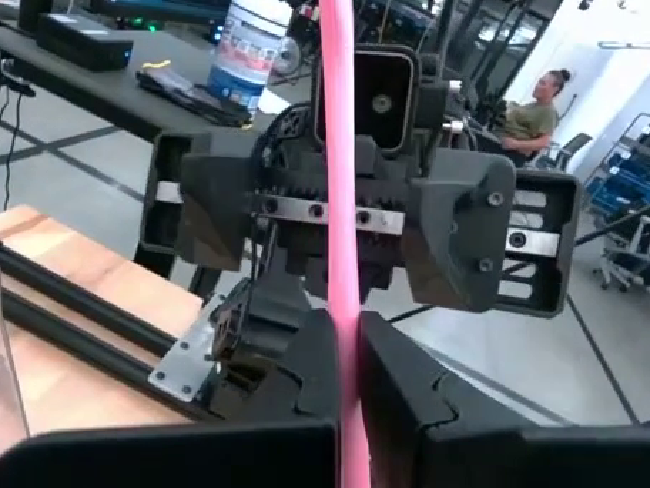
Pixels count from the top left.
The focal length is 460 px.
Prompt: Distance of the pink spatula at <341, 200> from the lens? Report lengths in cm. Digits only.
Response: 11

Prompt: Give the depth of the spot at pixel <496, 247> relative to the camera. Report lengths in cm. Digits only.
Response: 17

Prompt: ok so the spot at pixel <625, 67> and the spot at pixel <110, 326>, which one is further away from the camera in this shot
Response: spot at pixel <625, 67>

Prompt: Give me the depth of the spot at pixel <144, 146>. Report lengths in cm. Digits only.
Response: 302

Prompt: Is the spot at pixel <649, 387> nearer to the camera than the spot at pixel <632, 271>, or the other way round?
Response: spot at pixel <649, 387>

Prompt: What's the distance between the spot at pixel <496, 247> and the pink spatula at <341, 200>? Report lengths in cm. Digits only.
Response: 9

Prompt: What is the depth value of the spot at pixel <245, 94>? Report lengths in cm. Digits only.
Response: 88

